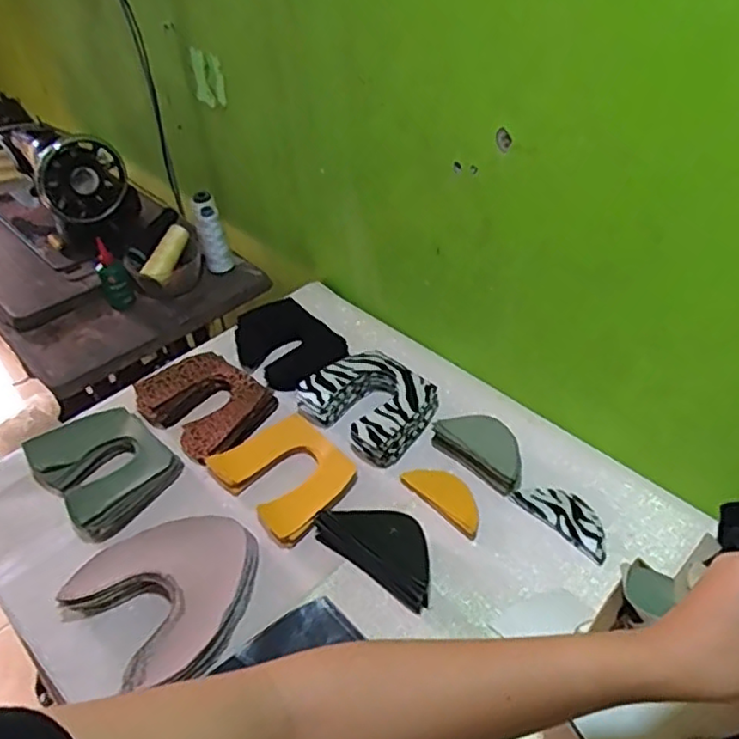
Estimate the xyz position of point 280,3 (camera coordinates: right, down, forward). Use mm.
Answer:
(-115, -475, 849)

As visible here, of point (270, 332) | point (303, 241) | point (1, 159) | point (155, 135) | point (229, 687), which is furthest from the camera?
point (1, 159)

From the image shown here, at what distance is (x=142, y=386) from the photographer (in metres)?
0.91

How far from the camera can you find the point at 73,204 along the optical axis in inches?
43.11

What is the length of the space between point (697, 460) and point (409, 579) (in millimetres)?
340

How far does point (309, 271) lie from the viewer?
3.656 ft

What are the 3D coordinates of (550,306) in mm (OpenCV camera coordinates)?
(206, -72, 734)

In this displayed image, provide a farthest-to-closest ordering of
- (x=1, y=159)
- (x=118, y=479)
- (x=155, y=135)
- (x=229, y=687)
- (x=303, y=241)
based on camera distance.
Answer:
(x=1, y=159) → (x=155, y=135) → (x=303, y=241) → (x=118, y=479) → (x=229, y=687)

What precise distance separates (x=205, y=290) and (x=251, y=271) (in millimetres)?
87

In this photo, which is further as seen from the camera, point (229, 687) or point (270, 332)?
point (270, 332)

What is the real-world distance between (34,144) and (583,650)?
115.2cm

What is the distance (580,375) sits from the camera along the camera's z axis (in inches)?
30.14

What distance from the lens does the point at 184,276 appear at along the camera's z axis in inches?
43.76

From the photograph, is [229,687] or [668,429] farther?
[668,429]

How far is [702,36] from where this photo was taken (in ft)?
1.55

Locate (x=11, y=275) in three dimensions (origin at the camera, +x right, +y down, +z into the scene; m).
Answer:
(-0.638, -0.168, 1.173)

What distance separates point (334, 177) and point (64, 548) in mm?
606

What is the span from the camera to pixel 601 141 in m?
0.59

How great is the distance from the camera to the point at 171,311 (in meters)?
1.08

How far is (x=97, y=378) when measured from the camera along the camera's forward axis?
101.1 centimetres

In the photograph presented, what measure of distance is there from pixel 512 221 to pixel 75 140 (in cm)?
75.9

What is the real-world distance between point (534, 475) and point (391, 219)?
15.34 inches

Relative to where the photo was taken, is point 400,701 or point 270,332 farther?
point 270,332
